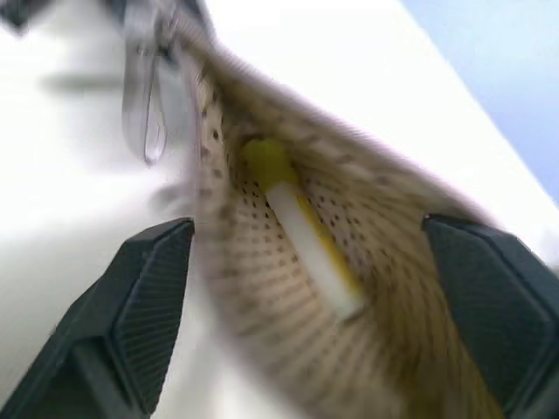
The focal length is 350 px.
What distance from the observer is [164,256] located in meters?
0.08

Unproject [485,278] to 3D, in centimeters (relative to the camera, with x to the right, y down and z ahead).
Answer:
(4.4, 1.4, 7.1)

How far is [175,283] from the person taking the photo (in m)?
0.09

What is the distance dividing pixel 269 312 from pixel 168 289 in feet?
0.29

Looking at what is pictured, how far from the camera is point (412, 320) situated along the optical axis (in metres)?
0.14

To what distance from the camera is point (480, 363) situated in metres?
0.07

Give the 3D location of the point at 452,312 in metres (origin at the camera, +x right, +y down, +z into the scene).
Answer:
(0.043, 0.026, 0.084)

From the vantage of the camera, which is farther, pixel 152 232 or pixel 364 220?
pixel 364 220

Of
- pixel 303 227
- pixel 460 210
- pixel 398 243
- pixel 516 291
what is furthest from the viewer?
pixel 303 227

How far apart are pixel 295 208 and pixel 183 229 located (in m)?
0.10

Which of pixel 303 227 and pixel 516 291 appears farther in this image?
pixel 303 227

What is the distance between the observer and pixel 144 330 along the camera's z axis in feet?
0.21

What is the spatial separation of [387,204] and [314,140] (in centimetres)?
3.1

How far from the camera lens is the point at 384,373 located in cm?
15.0

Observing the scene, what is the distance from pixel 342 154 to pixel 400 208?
0.02 metres

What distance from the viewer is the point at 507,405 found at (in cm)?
6.6

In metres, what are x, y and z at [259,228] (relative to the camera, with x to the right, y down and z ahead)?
(-0.008, 0.010, 0.186)

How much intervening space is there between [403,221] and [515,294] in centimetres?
4.9

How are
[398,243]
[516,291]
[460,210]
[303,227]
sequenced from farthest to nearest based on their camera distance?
1. [303,227]
2. [398,243]
3. [460,210]
4. [516,291]

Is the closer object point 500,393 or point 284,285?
point 500,393

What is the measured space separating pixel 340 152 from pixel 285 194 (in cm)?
9.2

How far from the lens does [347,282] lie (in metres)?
0.17

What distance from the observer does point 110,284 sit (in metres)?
0.06
